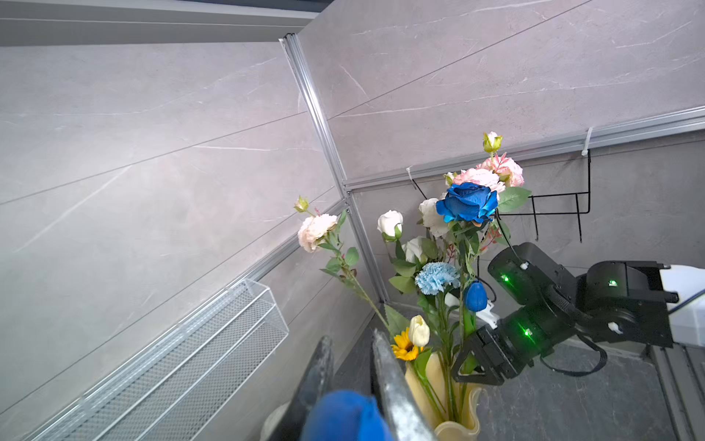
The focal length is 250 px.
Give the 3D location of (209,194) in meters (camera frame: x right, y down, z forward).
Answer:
(-0.335, -0.037, 0.580)

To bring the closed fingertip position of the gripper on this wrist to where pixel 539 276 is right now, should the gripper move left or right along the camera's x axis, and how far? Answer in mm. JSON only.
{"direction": "right", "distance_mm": 244}

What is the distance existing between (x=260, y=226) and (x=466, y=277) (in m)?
0.517

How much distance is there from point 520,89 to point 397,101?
0.279 m

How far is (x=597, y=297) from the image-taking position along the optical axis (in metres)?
0.280

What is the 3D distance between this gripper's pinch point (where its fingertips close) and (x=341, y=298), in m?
0.818

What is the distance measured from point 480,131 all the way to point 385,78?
10.88 inches

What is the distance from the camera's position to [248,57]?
2.198ft

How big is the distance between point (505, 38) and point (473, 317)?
1.646 ft

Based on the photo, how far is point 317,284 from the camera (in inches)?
31.80

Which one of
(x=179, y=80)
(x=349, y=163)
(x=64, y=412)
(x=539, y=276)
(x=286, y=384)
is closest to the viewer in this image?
(x=539, y=276)

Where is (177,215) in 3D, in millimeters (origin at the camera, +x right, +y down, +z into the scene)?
(-375, 9, 529)

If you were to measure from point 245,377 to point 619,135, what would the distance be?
0.839m

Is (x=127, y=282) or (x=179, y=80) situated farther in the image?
(x=179, y=80)

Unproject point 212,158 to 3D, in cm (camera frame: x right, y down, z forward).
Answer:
(-33.3, -11.9, 59.0)

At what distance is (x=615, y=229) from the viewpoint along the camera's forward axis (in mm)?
516

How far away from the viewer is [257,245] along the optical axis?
661mm

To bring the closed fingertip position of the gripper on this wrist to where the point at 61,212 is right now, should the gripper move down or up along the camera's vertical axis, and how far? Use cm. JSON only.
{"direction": "up", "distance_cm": 4.8}

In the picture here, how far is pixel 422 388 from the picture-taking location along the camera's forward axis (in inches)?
18.45

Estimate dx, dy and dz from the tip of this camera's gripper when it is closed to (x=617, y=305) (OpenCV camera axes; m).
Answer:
(0.292, 0.047, 0.176)

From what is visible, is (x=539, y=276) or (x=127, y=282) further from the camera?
(x=127, y=282)

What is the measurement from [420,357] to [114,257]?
0.586 m

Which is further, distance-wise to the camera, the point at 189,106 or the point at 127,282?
the point at 189,106

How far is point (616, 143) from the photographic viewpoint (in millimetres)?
445

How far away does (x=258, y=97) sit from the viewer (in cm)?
68.6

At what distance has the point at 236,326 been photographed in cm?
53.1

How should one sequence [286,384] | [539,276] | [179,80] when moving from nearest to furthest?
[539,276], [179,80], [286,384]
